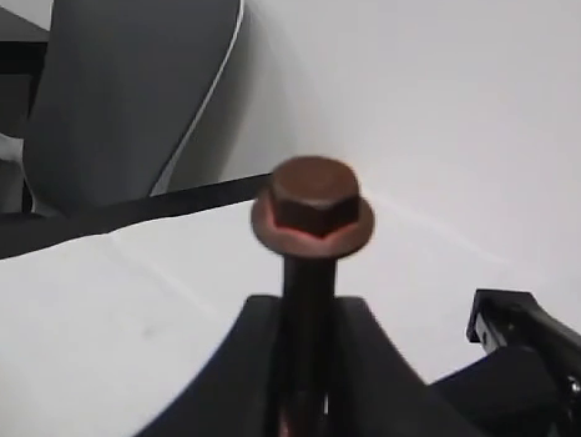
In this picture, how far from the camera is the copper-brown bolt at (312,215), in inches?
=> 3.6 inches.
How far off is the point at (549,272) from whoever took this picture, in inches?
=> 29.3 inches.
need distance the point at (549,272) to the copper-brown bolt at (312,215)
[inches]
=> 28.5 inches.
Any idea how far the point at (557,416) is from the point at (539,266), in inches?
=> 25.9 inches.
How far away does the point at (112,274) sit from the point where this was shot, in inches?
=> 22.7 inches.
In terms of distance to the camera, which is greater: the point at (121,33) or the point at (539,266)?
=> The point at (121,33).
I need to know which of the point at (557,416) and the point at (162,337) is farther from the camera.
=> The point at (162,337).
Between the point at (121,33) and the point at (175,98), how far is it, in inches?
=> 7.6 inches.
